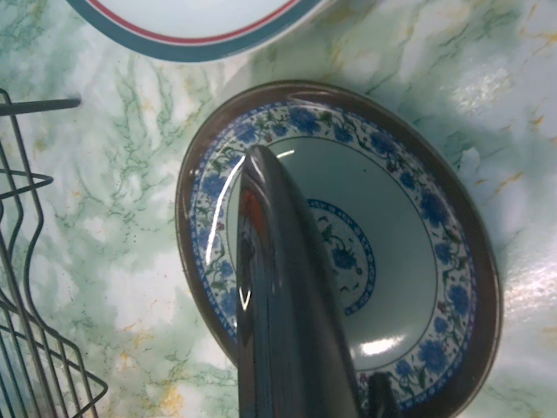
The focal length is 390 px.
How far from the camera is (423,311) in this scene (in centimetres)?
15.4

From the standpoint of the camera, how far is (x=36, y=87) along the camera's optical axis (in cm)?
26.6

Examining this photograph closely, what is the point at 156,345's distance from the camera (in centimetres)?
28.6

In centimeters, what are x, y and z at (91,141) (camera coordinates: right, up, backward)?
(-11.0, 4.0, -25.2)

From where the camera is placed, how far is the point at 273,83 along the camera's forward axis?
142 mm

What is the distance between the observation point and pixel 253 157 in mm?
155

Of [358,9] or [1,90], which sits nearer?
[358,9]

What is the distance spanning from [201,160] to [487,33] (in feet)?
0.412

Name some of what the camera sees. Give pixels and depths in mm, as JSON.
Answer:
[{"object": "blue dish", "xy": [409, 225], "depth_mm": 145}]

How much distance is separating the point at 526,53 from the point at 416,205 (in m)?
0.060

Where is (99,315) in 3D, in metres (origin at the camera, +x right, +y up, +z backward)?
(-0.127, -0.072, -0.316)

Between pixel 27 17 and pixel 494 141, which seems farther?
pixel 27 17

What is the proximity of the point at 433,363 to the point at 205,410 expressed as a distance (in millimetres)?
178

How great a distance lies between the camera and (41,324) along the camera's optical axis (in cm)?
37.6

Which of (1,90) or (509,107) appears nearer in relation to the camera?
(509,107)

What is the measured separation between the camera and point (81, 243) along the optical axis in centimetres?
29.7

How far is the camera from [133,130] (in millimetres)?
226

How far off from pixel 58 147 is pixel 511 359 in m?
0.283
